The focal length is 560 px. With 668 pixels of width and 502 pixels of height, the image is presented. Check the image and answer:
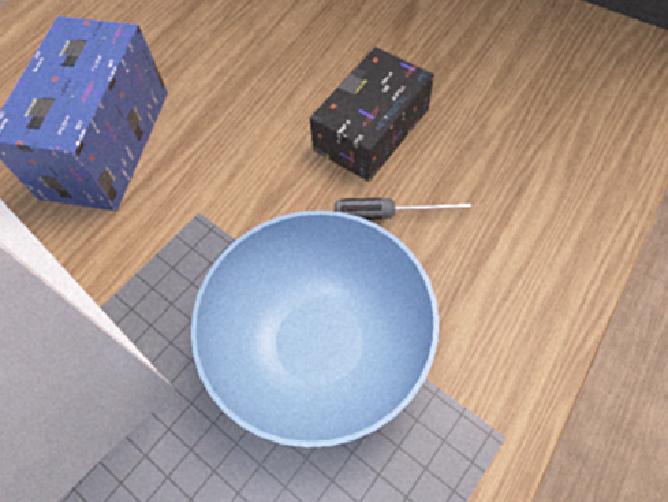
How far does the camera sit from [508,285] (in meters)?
0.416

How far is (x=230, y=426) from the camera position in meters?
0.378

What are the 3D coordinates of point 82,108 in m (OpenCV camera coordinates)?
(-0.183, -0.104, 0.408)

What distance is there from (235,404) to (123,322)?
122mm

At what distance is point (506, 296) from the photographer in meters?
0.412

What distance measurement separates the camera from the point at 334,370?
15.26 inches

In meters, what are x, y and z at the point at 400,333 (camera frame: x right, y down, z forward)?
(0.046, 0.056, 0.385)

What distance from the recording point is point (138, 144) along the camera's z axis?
47.7 cm

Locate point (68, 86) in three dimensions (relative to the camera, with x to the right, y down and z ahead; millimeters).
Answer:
(-199, -123, 418)

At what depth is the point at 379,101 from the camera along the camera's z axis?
444mm

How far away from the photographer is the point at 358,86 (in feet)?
1.484

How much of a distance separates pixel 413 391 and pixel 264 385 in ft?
0.348

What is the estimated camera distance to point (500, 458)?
0.362 metres

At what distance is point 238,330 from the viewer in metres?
0.392

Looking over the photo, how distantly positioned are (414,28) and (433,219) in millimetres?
217

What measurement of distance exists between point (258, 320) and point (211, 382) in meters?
0.070

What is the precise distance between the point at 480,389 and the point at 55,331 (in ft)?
0.872
